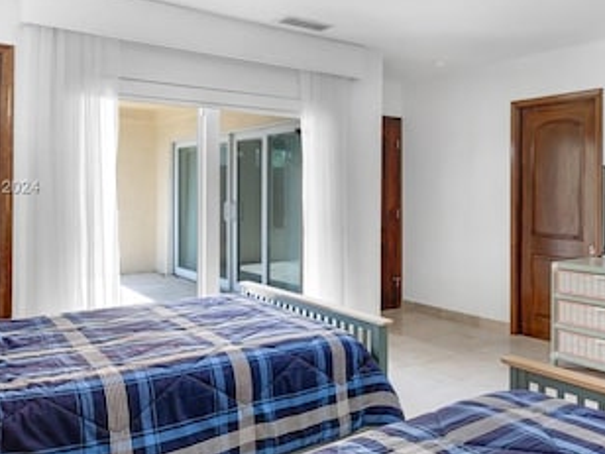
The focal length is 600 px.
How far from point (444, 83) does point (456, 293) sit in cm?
204

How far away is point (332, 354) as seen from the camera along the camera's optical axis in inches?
99.4

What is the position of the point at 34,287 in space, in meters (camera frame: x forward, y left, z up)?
(3.59, 1.40, -0.31)

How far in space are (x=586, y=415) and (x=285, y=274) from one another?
3.46 m

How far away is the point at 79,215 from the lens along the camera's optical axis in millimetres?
3665

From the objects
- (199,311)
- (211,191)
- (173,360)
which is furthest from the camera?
(211,191)

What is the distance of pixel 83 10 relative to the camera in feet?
11.7

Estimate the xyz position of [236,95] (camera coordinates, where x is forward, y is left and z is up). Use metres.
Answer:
(4.28, 0.43, 0.92)

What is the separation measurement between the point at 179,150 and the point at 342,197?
127 cm

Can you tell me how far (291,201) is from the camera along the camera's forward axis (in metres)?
4.85

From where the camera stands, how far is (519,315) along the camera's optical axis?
4.95 m

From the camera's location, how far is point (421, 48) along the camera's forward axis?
4.62 metres

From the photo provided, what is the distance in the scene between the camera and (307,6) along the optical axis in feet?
12.1

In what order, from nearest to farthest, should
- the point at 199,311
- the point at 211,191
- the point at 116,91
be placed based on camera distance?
the point at 199,311, the point at 116,91, the point at 211,191

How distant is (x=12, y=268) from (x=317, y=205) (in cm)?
196

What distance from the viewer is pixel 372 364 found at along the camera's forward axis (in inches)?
103

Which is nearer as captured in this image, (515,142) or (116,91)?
(116,91)

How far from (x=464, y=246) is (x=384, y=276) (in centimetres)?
100

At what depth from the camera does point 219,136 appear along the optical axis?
4.43m

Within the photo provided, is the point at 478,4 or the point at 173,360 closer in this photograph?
the point at 173,360

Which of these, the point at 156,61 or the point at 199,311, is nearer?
the point at 199,311

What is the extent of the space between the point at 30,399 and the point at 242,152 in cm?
297

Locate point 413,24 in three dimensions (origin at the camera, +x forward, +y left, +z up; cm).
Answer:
(396, -77, 139)
